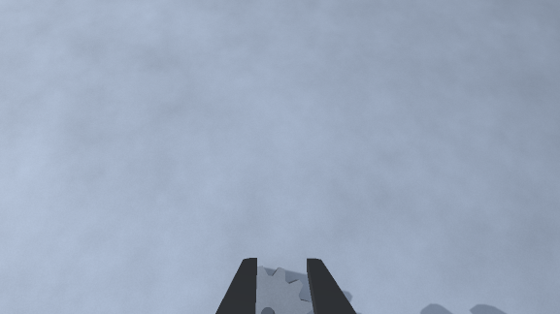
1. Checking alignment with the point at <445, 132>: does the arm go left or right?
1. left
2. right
2
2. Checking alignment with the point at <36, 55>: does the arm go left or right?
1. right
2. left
2
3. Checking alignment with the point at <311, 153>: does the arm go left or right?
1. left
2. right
2
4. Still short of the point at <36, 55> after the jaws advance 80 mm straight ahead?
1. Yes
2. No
1
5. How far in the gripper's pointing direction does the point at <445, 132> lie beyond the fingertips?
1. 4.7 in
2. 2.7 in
1
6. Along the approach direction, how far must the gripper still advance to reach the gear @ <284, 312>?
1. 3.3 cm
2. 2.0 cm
2
